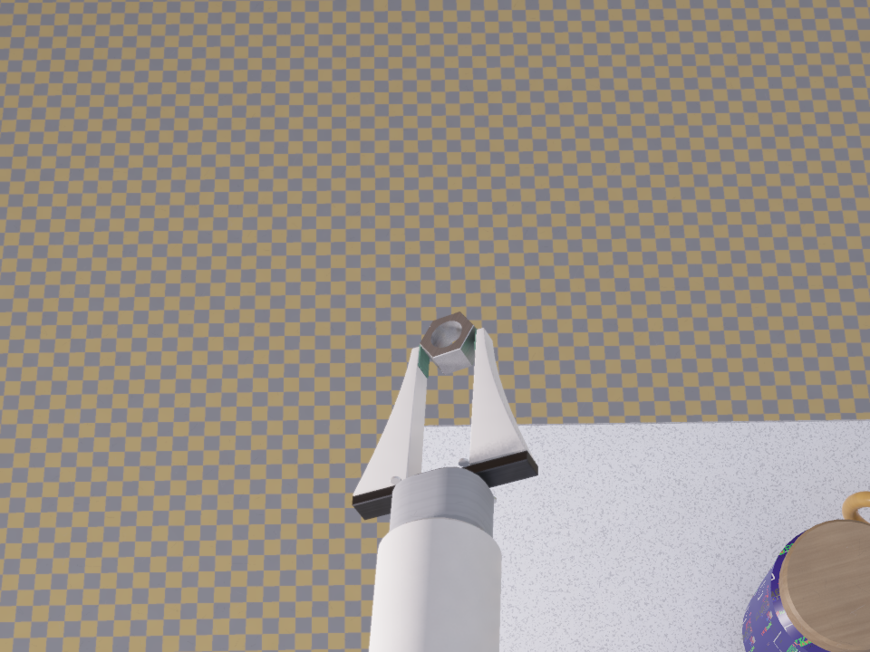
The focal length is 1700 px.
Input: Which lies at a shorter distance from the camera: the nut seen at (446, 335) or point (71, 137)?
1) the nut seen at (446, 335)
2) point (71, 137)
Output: 1
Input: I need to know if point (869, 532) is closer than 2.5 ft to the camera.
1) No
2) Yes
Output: 1
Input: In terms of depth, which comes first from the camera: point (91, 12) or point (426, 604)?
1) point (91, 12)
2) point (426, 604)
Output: 2
